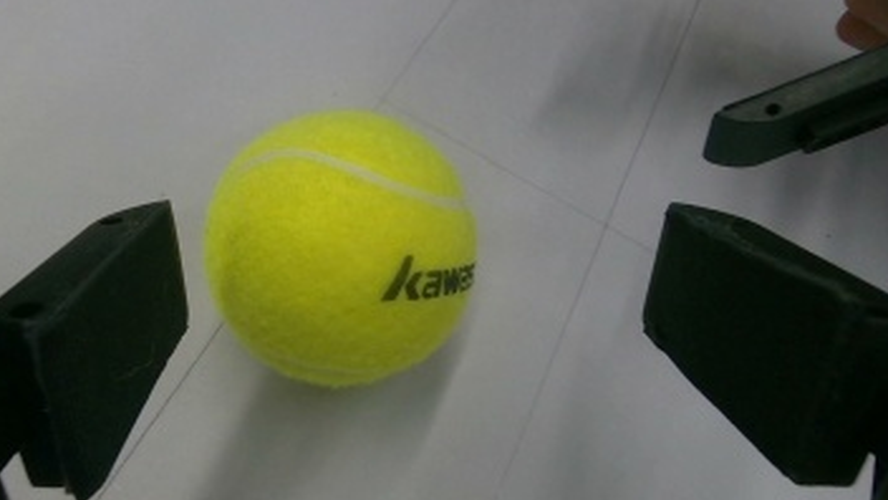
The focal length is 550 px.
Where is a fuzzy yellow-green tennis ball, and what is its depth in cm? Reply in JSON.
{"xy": [341, 243], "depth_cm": 10.6}
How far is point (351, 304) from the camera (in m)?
0.11
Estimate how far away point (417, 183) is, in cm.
11.4
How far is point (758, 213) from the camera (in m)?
0.21
